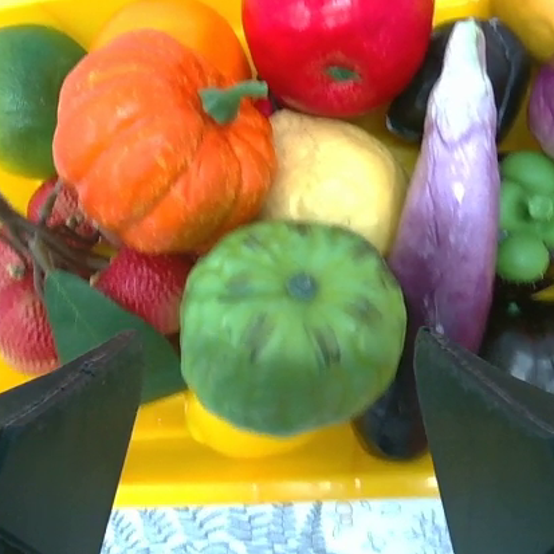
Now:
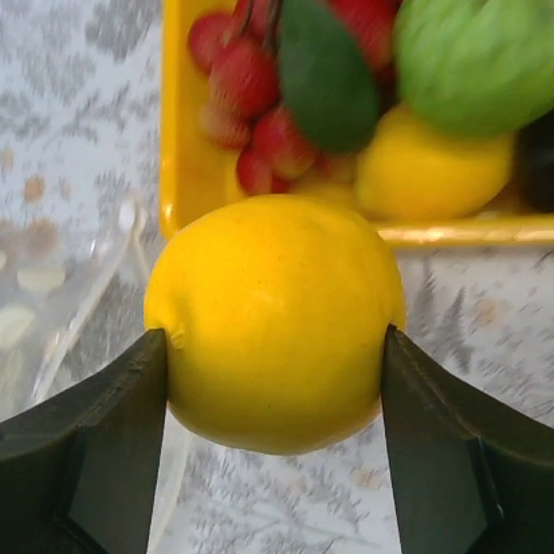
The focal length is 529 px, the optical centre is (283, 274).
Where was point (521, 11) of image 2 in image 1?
[305, 347]
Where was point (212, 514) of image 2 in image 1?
out of view
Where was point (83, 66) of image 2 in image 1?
out of view
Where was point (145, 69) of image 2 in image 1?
out of view
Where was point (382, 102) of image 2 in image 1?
hidden
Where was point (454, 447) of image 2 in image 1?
on the gripper
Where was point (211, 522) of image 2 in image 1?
out of view
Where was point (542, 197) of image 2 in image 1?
[378, 449]
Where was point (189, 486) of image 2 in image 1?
out of view
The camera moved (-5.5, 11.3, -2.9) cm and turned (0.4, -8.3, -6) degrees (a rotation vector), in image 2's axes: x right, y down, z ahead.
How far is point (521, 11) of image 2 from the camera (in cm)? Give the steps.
In image 1: (305, 347)
Lens distortion: small
With the camera's turn undone = (305, 347) rotated by (-0.4, 8.3, 6) degrees = (375, 358)
Disparity in y = 358 − 11 = 347 px
Pixels from centre = 358 − 274 = 84 px
Depth = (focal length × move down − pixels from centre × move ahead) / disparity = (529 × 11.3 − 84 × (-2.9)) / 347 = (5977.7 − (-243.6)) / 347 = 6221.3 / 347 = 17.9 cm
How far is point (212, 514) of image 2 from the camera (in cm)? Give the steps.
In image 1: out of view, so can't triangulate
Estimated depth ≈ 34.4 cm
